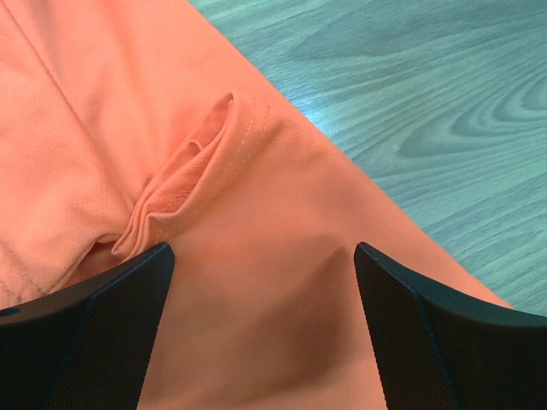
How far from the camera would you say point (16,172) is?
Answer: 5.1 in
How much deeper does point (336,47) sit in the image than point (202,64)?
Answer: 0.9 in
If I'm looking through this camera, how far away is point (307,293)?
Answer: 6.0 in
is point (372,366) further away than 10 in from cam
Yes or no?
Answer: no
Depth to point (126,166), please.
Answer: 5.5 in
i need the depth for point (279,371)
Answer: 5.9 in
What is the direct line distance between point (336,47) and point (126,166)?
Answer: 4.7 in
